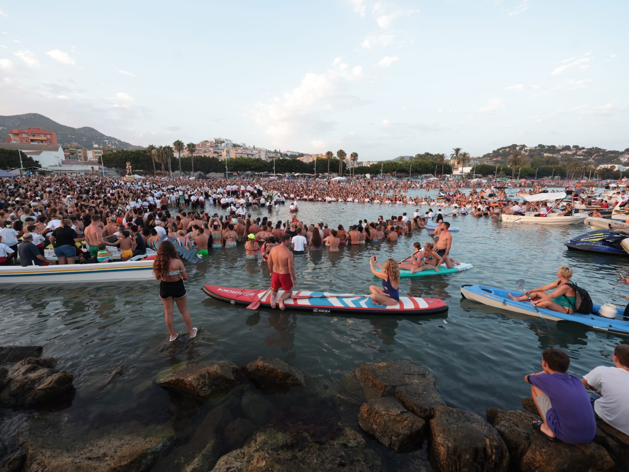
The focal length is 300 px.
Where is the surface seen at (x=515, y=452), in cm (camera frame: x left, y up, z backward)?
(-248, -268, -379)

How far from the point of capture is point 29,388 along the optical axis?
4.59m

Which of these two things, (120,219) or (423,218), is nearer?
(120,219)

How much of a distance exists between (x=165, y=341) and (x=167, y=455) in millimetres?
2769

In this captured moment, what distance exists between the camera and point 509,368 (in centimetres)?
591

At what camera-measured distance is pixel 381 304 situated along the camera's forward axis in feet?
25.4

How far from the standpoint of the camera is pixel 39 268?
880 centimetres

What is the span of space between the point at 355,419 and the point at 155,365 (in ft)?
12.4

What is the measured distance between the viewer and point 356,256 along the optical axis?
1325 cm

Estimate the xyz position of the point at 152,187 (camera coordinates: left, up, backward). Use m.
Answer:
(20.57, 6.14, -36.32)

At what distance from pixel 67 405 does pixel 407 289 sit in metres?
8.80

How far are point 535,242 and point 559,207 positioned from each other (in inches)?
536

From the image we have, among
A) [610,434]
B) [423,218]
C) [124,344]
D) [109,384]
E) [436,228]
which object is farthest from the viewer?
[423,218]

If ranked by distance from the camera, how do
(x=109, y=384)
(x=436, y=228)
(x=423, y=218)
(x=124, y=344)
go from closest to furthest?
(x=109, y=384), (x=124, y=344), (x=436, y=228), (x=423, y=218)

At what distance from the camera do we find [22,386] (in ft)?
15.0

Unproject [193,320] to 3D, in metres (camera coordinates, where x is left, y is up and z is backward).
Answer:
(3.03, -2.11, -7.24)

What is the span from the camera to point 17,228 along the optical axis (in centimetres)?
1006

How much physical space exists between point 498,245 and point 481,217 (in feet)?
40.6

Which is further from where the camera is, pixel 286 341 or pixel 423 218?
pixel 423 218

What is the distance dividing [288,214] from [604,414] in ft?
78.1

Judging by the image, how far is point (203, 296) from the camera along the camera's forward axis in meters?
8.64

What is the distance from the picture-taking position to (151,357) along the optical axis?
569 cm

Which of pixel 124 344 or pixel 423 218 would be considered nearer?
pixel 124 344
